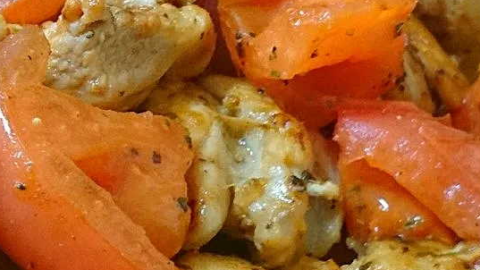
How far apart are the cooked chicken piece at (271,174) and the tomato wedge at (69,198) in real space, point to point? Measure in centimetres. A rough figure will do. -> 4
At what distance from the camera does the spot at (113,29) appear? Measure in centimetres. A rough figure will do. -> 25
How much distance separates the camera from the tomato wedge at (69,198)? Measure in centimetres. A rough figure will do. -> 22
Could you work out the distance between the spot at (131,68) and the spot at (278,166)? Measure in centimetres. A rough figure will do. -> 3
How far back from the lens is the cooked chicken piece at (271,174)? Measure in centimetres. A rough figure will do. -> 25
Tell me the distance between the camera and the spot at (278,166). Measure in centimetres. A rough figure will do. -> 25
please estimate depth for the spot at (53,163)
Measure in centimetres. A rough figure will do. -> 22
depth from camera for the spot at (131,68)
Measure in centimetres. A rough figure will do. -> 25
